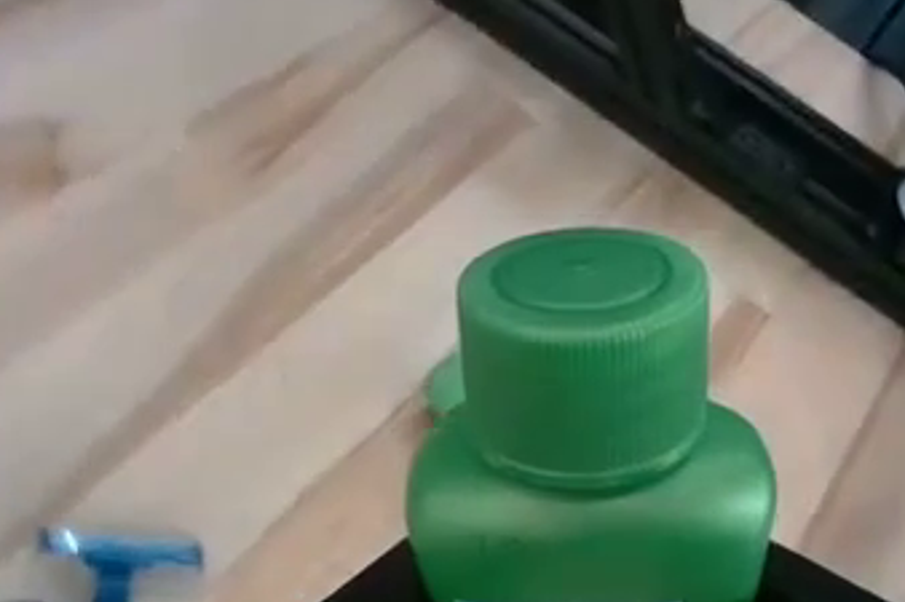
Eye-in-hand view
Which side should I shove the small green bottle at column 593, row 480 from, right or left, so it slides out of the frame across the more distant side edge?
right
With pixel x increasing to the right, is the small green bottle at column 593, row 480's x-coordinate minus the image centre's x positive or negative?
positive
